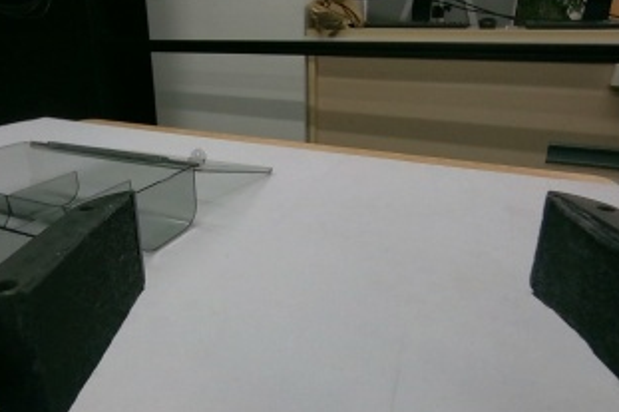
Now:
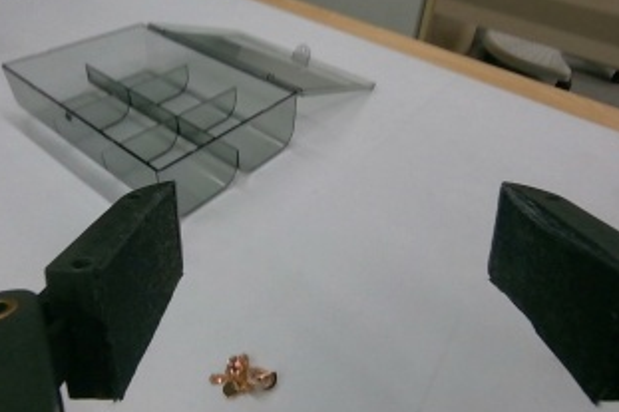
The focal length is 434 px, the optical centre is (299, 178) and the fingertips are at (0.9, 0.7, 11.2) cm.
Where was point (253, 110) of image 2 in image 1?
[149, 182]
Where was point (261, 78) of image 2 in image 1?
[155, 163]
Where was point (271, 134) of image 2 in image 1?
[173, 216]
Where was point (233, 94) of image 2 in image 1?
[128, 184]
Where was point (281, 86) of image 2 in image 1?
[176, 164]
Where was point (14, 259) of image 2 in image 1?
out of view
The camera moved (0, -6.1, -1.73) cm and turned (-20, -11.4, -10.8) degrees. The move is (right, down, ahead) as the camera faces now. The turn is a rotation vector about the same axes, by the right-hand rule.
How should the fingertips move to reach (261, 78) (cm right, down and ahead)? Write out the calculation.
In image 1: (155, 163)
Lens distortion: small
With the camera's turn undone = (155, 163) rotated by (20, 11.4, 10.8) degrees = (259, -13)
Disparity in y = -13 - 78 = -91 px
Pixels from centre = -13 - 178 = -191 px
Depth = (focal length · move down - pixels from centre · move ahead) / disparity = (434 · (-6.1) - (-191) · (-1.73)) / (-91) = (-2647.4 - 330.43) / (-91) = -2977.83 / (-91) = 32.7 cm
Right of the camera = (x - centre x) · depth / focal length = (261 - 299) · 32.7 / 434 = -2.9 cm
Down from the camera = (y - centre y) · depth / focal length = (78 - 178) · 32.7 / 434 = -7.5 cm
From the fingertips = (right, down, depth) - fingertips = (-2.9, -7.5, 32.7) - (0.9, 0.7, 11.2) = (-3.8, -8.2, 21.5) cm
Would the fingertips close on that exact spot? no
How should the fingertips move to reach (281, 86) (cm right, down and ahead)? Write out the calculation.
In image 1: (176, 164)
Lens distortion: small
With the camera's turn undone = (176, 164) rotated by (20, 11.4, 10.8) degrees = (279, -9)
Disparity in y = -9 - 86 = -95 px
Pixels from centre = -9 - 178 = -187 px
Depth = (focal length · move down - pixels from centre · move ahead) / disparity = (434 · (-6.1) - (-187) · (-1.73)) / (-95) = (-2647.4 - 323.51) / (-95) = -2970.91 / (-95) = 31.3 cm
Right of the camera = (x - centre x) · depth / focal length = (281 - 299) · 31.3 / 434 = -1.3 cm
Down from the camera = (y - centre y) · depth / focal length = (86 - 178) · 31.3 / 434 = -6.6 cm
From the fingertips = (right, down, depth) - fingertips = (-1.3, -6.6, 31.3) - (0.9, 0.7, 11.2) = (-2.2, -7.3, 20.1) cm
Would the fingertips close on that exact spot? no
